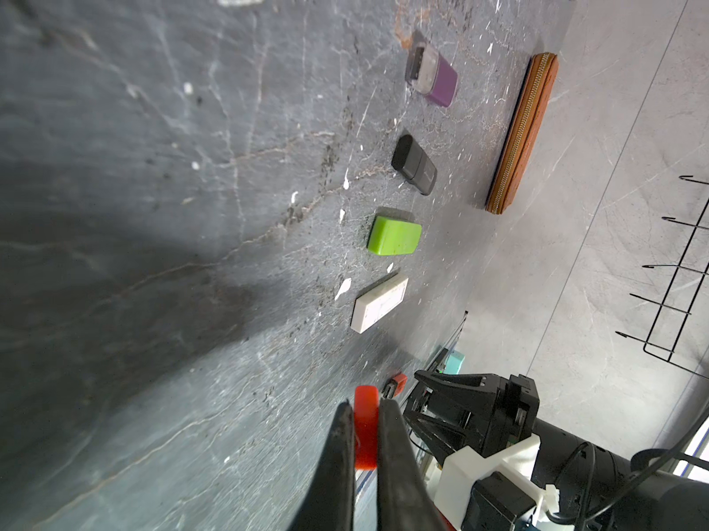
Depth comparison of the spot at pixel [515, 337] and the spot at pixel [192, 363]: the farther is the spot at pixel [515, 337].
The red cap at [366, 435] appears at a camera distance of 87 millimeters.
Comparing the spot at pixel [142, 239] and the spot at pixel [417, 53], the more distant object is the spot at pixel [417, 53].
